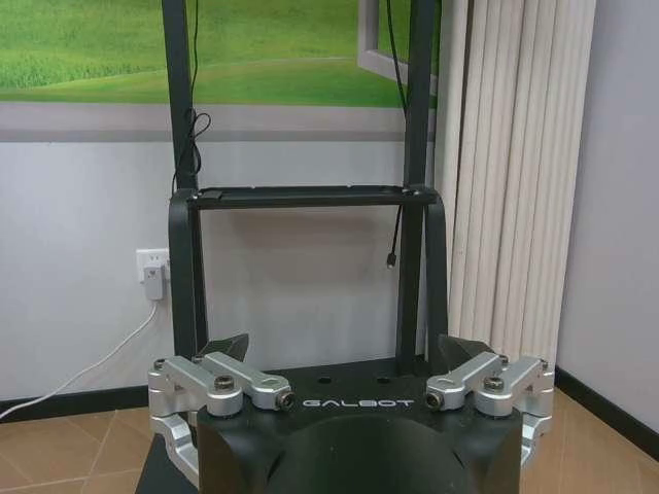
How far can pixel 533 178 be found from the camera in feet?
3.244

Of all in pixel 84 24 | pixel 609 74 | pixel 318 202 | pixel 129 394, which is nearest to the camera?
pixel 318 202

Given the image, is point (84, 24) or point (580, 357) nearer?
point (84, 24)

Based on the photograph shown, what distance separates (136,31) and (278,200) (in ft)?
1.715

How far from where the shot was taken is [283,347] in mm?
1120

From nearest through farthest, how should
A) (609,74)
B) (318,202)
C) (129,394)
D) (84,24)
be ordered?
(318,202) → (84,24) → (609,74) → (129,394)

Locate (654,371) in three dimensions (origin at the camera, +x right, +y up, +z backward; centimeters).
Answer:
(74.6, -27.4, -89.1)

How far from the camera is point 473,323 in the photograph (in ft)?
3.444

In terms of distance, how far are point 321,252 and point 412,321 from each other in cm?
29.6

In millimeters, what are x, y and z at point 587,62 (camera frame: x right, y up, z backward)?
(631, 449, -945)

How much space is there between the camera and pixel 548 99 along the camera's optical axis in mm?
946

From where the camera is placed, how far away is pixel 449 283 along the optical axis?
102.7 centimetres

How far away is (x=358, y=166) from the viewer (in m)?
1.041

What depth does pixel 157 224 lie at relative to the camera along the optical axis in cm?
97.1

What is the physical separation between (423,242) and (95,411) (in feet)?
3.150

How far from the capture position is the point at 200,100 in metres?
0.924

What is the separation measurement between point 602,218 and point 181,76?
3.370 feet

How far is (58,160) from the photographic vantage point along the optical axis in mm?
892

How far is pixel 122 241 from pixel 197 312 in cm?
26.3

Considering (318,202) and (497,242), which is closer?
(318,202)

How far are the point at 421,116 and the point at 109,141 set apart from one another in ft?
2.325

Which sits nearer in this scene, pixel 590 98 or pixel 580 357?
pixel 590 98

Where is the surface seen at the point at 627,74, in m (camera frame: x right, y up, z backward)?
(0.687, 0.396, -0.894)
